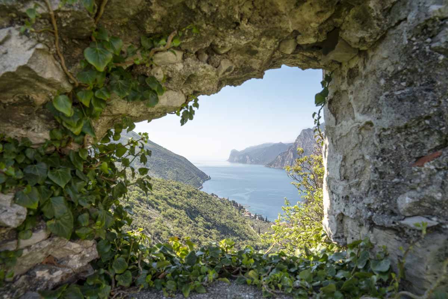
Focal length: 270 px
[request] Quick one: depth of point 182,29, in centimeters?
[reply] 84.0 centimeters
[request] Are the camera and the rough stone block at 168,57 separated by more than 100 centimeters? Reply YES or NO.
[reply] NO
[request] What's the camera's distance to point 401,83, in centimeters?
[reply] 82.7 centimeters
[request] please estimate depth for point 81,71
Report lengths in centimeters.
[reply] 80.3 centimeters
[request] If you stretched a string from point 401,83 straight to the rough stone block at 168,57, how long would it be, in centimeters?
[reply] 71.4 centimeters
